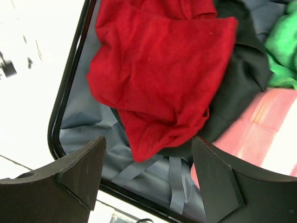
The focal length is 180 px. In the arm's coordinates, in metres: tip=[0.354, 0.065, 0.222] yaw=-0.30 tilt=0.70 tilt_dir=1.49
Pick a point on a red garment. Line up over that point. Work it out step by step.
Red garment: at (162, 74)
Where the gripper would land: (165, 110)
Gap right in the picture ≈ -0.006 m
Gap up in the picture ≈ 0.058 m
Picture right, in the arm's axes = (cos(yaw), sin(yaw)) = (cos(-0.30), sin(-0.30)) = (0.955, -0.296)
Picture up, in the arm's axes = (-sin(yaw), cos(yaw)) = (0.296, 0.955)
Move = gap right * picture right + gap up * picture up = -0.006 * (0.955, -0.296) + 0.058 * (0.296, 0.955) = (0.011, 0.057) m
Goal = tip + move = (0.354, 0.065) + (0.011, 0.057) = (0.365, 0.122) m
Length of the move = sqrt(0.011^2 + 0.057^2) = 0.058 m
Lined up before moving (within 0.02 m)? 0.058 >= 0.02, so no
